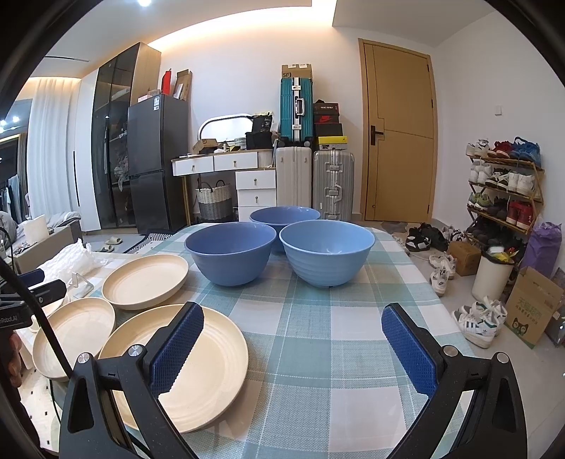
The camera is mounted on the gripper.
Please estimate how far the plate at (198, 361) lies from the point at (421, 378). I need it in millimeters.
246 millimeters
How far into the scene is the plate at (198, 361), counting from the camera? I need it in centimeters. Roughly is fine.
22 centimeters
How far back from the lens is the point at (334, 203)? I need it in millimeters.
1895 millimeters
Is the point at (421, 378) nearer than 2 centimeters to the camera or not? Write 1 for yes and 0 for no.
0
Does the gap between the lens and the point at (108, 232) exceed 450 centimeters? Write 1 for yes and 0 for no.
0
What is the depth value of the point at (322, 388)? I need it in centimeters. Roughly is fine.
20 centimeters
